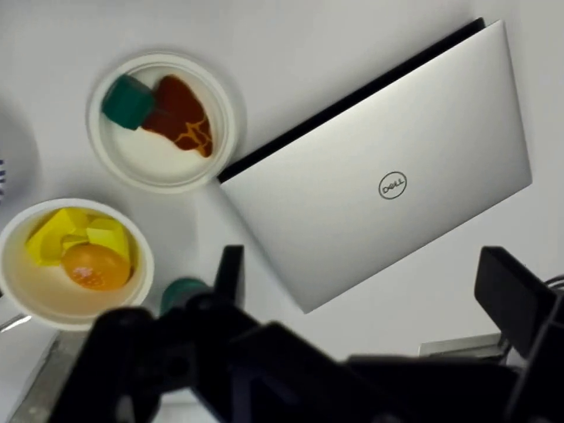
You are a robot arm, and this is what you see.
Give me the direct distance from the plate at (x=160, y=180) to the silver-grey laptop at (x=345, y=177).
Options: 21 cm | 34 cm | 56 cm | 13 cm
21 cm
What would a ruler say the silver-grey laptop at (x=345, y=177) is, lengthwise?
Options: 19 cm | 35 cm | 10 cm
35 cm
How far from the camera would you say the plate at (x=160, y=180) is?
Options: 24 cm | 48 cm | 12 cm
48 cm
